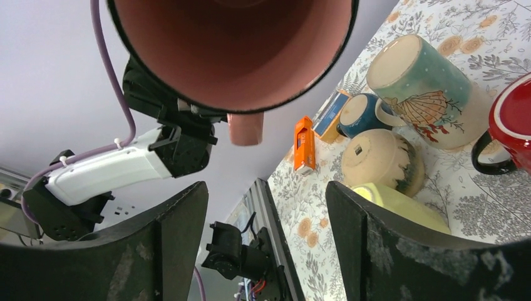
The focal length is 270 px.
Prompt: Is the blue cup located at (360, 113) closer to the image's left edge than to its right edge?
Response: no

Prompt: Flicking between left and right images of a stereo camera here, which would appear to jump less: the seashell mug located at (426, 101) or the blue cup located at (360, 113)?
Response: the blue cup

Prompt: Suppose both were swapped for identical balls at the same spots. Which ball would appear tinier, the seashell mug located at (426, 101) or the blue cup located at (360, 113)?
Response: the blue cup

